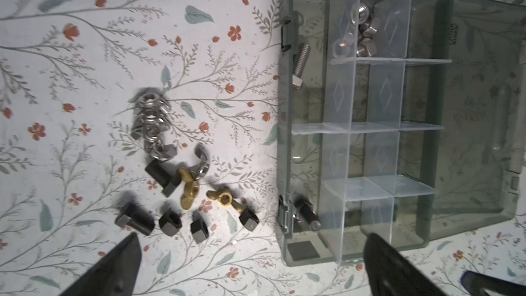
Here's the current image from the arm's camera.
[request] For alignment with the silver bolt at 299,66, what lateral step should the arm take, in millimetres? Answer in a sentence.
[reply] In the left-right direction, the silver bolt at 299,66 is displaced from the claw by 60 millimetres to the right.
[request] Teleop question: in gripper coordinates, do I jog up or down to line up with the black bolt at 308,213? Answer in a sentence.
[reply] In the gripper frame, pointing straight at the black bolt at 308,213 requires the gripper to move down.
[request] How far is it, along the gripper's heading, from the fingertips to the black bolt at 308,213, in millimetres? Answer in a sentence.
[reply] Depth-wise, along the approach, the black bolt at 308,213 lies in front of the fingers by 141 millimetres.
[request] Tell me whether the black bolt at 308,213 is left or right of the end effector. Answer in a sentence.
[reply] Aligning the TCP with the black bolt at 308,213 requires a shift to the right.
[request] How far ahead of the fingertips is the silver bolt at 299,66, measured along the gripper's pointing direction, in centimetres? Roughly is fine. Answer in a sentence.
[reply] Only counting the approach direction, the silver bolt at 299,66 is forward of the fingertip plane by 20 centimetres.
